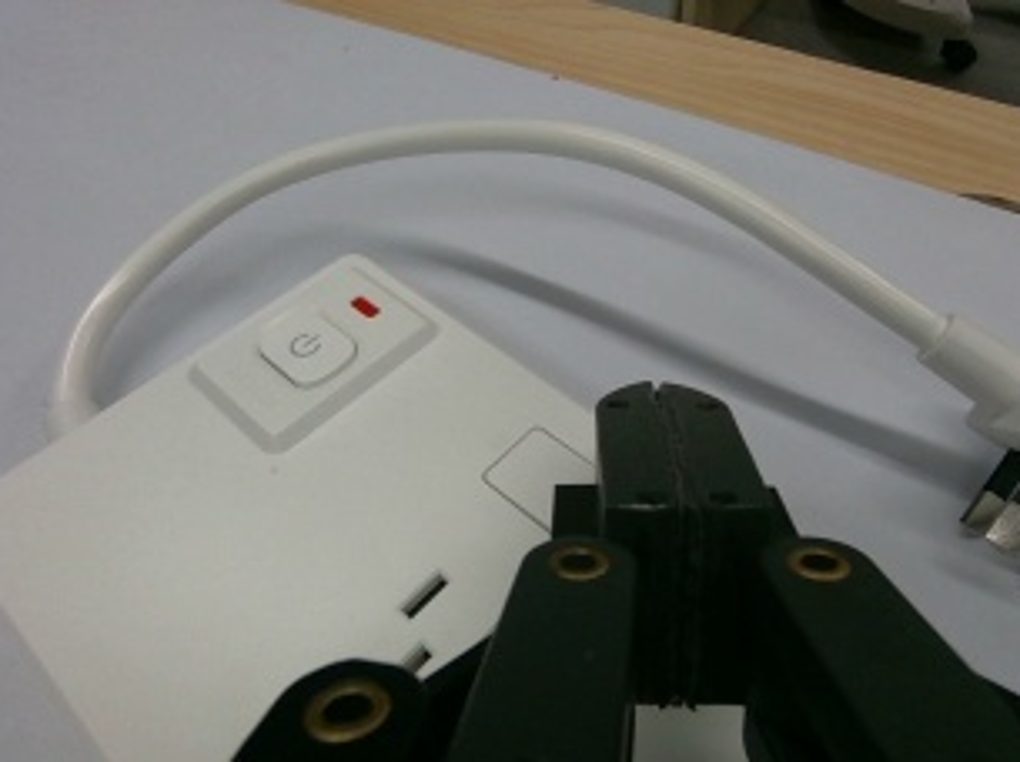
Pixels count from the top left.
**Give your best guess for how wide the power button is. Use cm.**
1.2 cm

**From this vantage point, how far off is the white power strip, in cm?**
11.1 cm

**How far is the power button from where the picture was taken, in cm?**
13.4 cm

